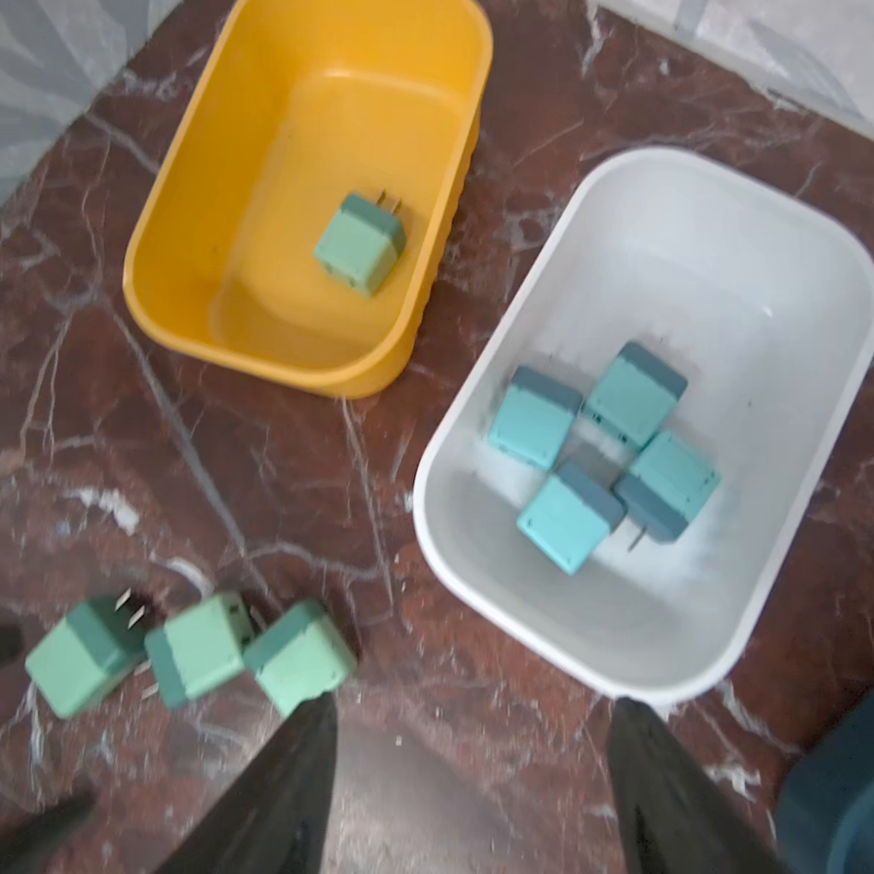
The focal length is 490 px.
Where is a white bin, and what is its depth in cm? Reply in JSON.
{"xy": [687, 262], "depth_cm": 31.1}
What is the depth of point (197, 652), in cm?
26.2
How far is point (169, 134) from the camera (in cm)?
36.3
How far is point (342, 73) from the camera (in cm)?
35.5
